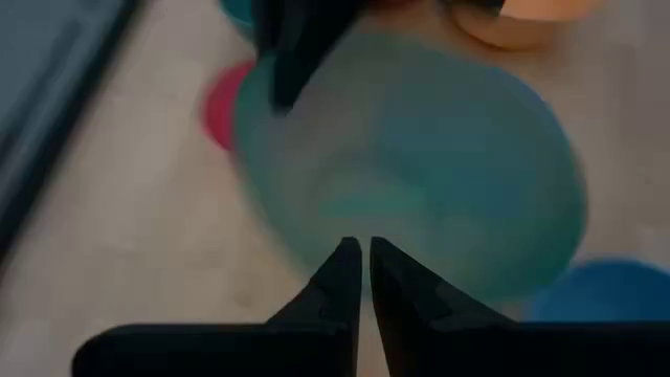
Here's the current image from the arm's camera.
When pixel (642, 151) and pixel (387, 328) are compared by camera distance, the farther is pixel (642, 151).
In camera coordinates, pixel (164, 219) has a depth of 346 mm.
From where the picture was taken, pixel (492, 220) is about 321 mm away.
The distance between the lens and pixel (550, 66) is 396 mm.
